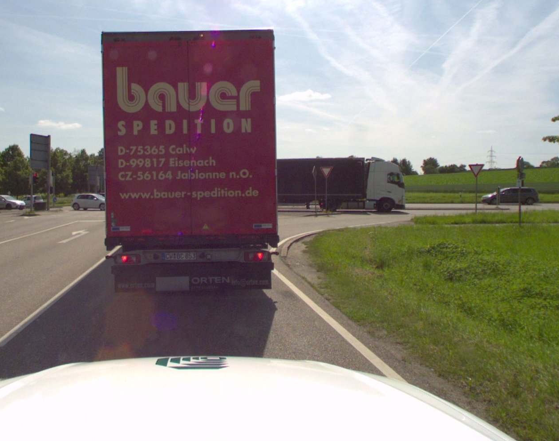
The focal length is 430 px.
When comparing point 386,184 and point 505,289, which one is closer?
point 505,289

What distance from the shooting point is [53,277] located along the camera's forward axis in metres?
7.38

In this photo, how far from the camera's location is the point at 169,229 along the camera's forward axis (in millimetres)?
6212

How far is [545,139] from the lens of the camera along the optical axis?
46.6 feet

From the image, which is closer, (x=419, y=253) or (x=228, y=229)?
(x=228, y=229)

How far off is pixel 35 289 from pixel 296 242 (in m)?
8.76

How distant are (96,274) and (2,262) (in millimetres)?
3053

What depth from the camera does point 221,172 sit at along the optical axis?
647 centimetres

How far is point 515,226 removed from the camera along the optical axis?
2003cm

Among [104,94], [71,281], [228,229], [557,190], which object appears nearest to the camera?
[104,94]

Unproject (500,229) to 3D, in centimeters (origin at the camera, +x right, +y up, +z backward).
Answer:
(819, -27, -1917)

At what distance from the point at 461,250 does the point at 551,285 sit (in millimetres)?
3434

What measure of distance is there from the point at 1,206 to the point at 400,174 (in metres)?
34.4

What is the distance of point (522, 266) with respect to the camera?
32.1 ft

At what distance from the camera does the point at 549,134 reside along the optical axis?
14.4 meters

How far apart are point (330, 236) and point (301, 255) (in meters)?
4.88

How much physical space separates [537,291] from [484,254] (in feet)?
8.39

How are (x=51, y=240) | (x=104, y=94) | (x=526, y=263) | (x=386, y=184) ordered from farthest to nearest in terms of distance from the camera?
(x=386, y=184)
(x=51, y=240)
(x=526, y=263)
(x=104, y=94)

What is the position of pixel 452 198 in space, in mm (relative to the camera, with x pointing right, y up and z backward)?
(18236, 2677, -53544)

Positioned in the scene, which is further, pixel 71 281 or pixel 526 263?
pixel 526 263

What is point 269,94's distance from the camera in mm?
6434

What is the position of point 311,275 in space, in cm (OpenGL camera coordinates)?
(49, -101, -863)

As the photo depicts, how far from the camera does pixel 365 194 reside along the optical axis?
3343cm
